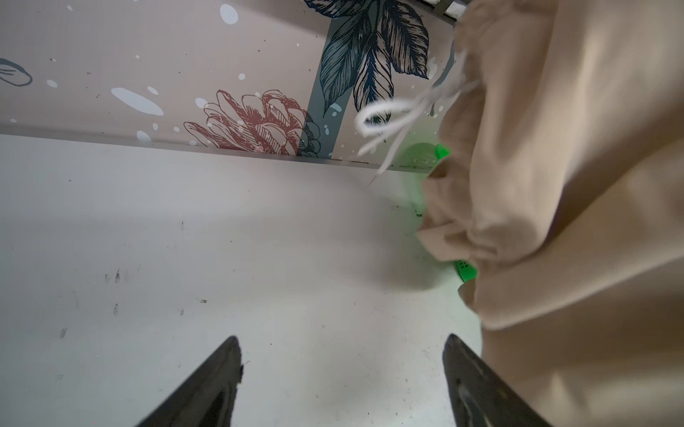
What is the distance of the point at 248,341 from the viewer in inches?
11.45

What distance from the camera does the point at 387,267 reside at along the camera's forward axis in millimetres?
440

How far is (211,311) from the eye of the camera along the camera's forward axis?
0.969 ft

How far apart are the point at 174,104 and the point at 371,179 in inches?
16.18

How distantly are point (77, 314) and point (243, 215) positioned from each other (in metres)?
0.205

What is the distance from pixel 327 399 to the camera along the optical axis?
0.286 metres

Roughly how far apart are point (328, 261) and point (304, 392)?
0.170 m

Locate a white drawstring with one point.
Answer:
[392,122]

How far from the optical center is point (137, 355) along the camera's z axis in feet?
0.810

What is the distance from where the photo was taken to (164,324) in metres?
0.270

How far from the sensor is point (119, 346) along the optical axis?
246 mm

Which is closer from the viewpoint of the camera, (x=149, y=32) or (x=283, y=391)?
(x=283, y=391)

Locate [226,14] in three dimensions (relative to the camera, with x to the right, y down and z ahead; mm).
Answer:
(-165, -263, 347)

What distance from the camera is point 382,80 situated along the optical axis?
1.659ft

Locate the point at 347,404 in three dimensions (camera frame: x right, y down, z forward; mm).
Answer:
(8, 223, 290)

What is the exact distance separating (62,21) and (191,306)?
369 millimetres

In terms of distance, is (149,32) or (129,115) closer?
(149,32)

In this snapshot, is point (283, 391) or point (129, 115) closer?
point (283, 391)
